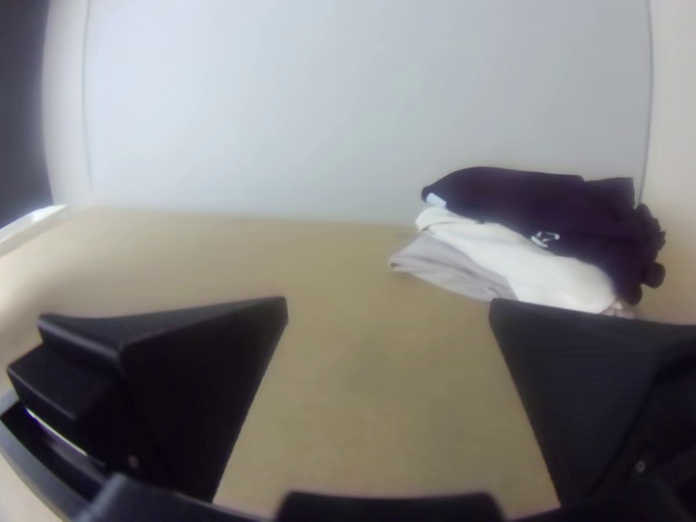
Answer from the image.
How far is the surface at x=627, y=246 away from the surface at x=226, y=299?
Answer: Around 429 mm
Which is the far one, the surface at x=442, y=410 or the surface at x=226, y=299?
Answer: The surface at x=226, y=299
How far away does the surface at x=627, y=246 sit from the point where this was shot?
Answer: Around 227 mm
